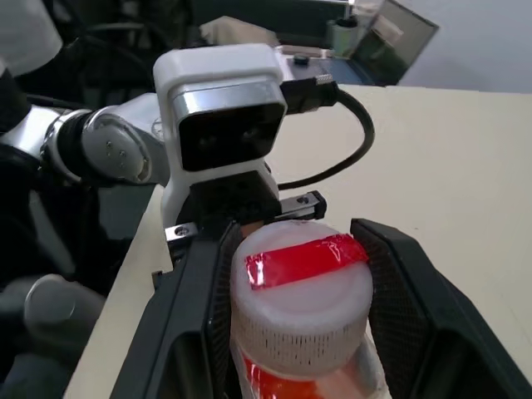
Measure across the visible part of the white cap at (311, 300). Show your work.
Actual size ~ 3.3 cm
Opposite edges: (232, 300), (371, 300)
Size in the image = 371 - 232 = 139 px
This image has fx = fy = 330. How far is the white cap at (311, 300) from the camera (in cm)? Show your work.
Depth = focal length * actual size / size in the image = 330 * 3.3 / 139 = 7.8 cm
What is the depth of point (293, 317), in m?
0.07
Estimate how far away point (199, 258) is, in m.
0.07
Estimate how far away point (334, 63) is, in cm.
108.9
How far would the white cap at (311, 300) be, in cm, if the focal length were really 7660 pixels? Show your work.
Depth = focal length * actual size / size in the image = 7660 * 3.3 / 139 = 181.9 cm
